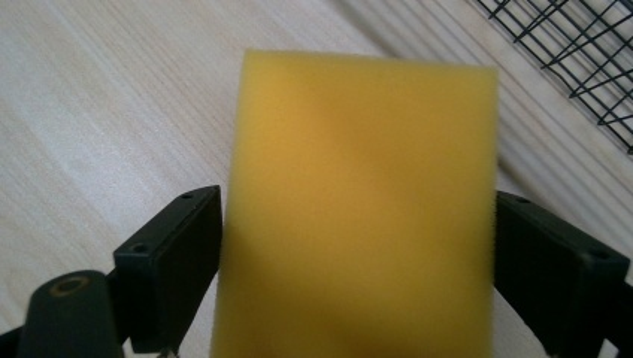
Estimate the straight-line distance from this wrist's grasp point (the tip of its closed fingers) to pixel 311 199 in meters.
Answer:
0.03

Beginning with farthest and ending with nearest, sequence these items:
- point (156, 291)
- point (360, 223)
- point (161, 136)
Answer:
point (161, 136), point (360, 223), point (156, 291)

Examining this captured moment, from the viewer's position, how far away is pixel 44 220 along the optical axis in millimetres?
114

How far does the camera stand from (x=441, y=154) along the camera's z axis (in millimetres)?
82

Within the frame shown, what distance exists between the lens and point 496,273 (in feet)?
0.27

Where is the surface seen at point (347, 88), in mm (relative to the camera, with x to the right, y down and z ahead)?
(8, -23, 83)

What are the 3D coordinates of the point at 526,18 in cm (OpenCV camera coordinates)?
(7.7, -5.9, 11.8)

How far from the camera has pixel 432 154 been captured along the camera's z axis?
0.268 ft

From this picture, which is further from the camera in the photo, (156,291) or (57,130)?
(57,130)

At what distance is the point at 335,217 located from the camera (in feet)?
0.27

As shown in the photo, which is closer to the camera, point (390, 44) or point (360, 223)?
point (360, 223)

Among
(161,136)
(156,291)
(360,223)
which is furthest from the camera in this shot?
(161,136)

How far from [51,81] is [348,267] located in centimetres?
12.7

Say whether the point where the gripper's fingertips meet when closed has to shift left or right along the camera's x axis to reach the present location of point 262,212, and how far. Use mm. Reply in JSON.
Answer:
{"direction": "left", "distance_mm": 22}

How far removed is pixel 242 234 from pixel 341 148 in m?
0.03

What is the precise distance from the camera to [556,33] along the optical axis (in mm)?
117

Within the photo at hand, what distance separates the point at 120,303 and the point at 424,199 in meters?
0.07

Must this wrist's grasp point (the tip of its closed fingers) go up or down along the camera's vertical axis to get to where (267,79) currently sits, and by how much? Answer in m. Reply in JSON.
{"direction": "up", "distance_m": 0.032}

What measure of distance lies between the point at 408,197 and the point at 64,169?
0.12 m

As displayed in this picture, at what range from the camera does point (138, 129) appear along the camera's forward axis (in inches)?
4.60

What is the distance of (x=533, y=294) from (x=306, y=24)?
109 millimetres

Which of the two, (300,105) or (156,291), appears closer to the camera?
(156,291)

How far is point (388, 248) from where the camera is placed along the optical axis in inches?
3.15

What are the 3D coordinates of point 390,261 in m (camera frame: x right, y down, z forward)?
(0.018, 0.020, 0.080)

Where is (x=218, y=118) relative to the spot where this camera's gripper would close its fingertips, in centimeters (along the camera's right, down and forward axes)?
(-4.4, -2.8, 0.4)

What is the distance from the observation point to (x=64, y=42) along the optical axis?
0.12 meters

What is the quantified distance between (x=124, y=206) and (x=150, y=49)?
5.8 centimetres
